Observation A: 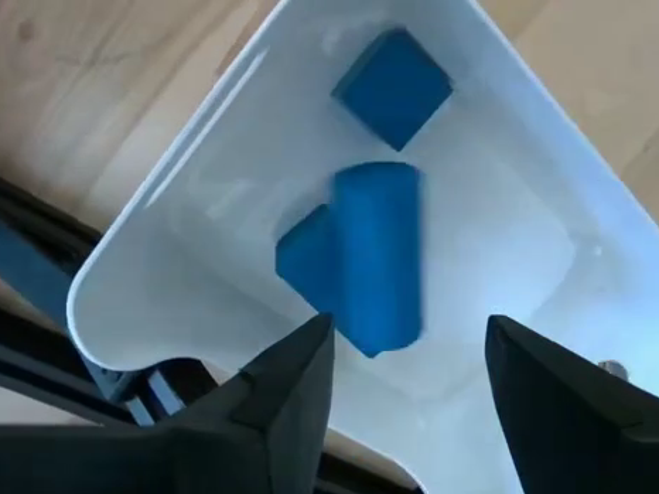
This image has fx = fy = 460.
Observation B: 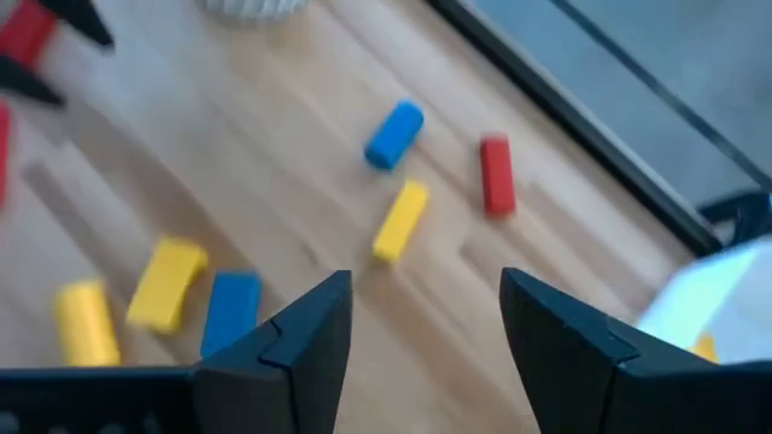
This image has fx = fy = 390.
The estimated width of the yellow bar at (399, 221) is 2.7 centimetres.
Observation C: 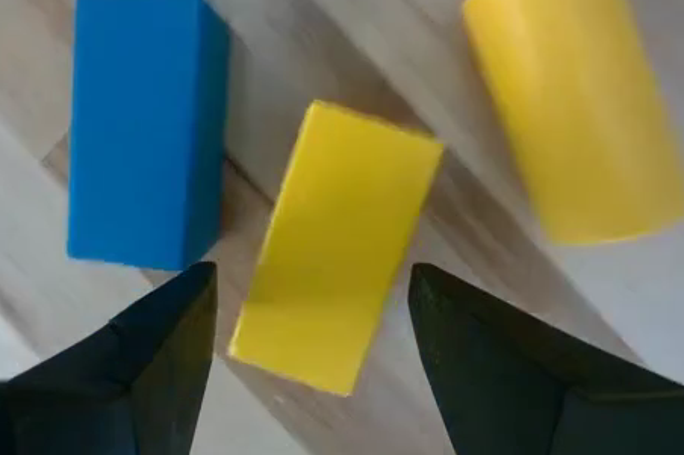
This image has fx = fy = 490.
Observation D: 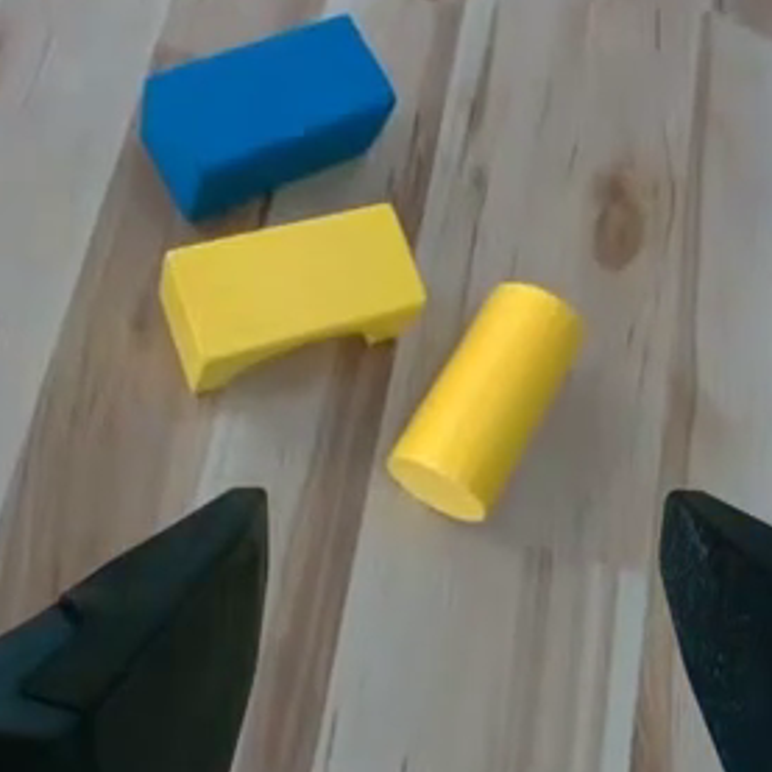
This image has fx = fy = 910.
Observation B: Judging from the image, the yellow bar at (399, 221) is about 7.9 centimetres long.
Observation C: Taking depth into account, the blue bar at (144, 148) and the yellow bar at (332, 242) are 4.5 centimetres apart.
